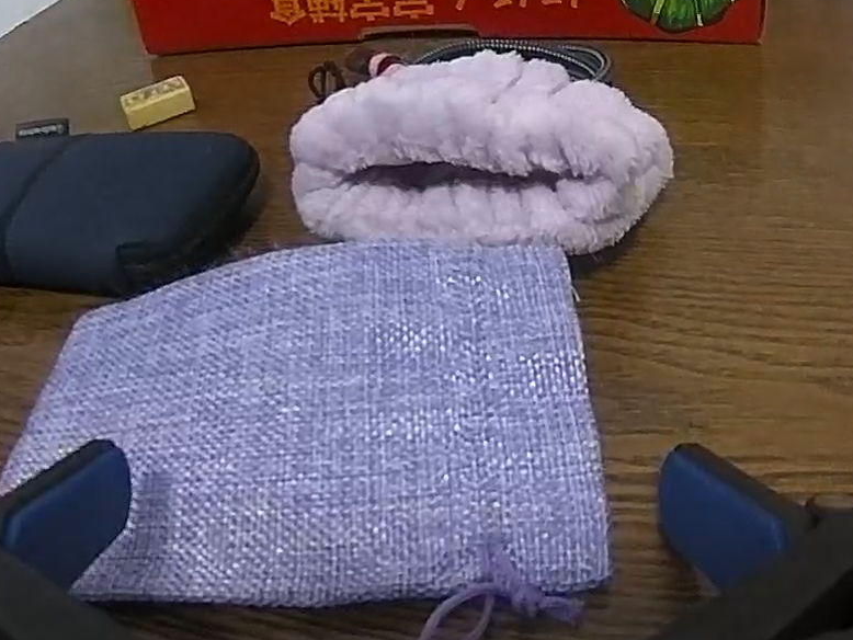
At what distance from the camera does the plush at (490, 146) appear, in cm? Estimated at 19.7 centimeters.
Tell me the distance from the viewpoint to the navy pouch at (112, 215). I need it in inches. Its depth is about 9.2 inches.
